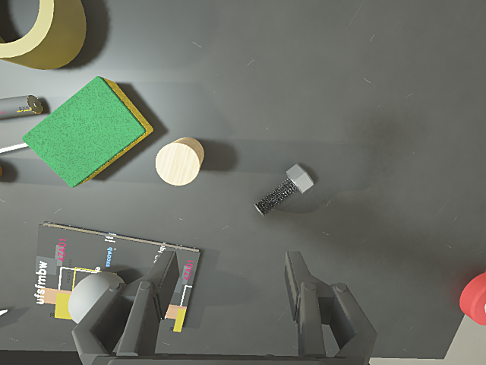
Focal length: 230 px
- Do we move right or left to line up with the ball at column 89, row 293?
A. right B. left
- B.
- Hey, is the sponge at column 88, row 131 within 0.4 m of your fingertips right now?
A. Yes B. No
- A.
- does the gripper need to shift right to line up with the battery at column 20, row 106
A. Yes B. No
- B.
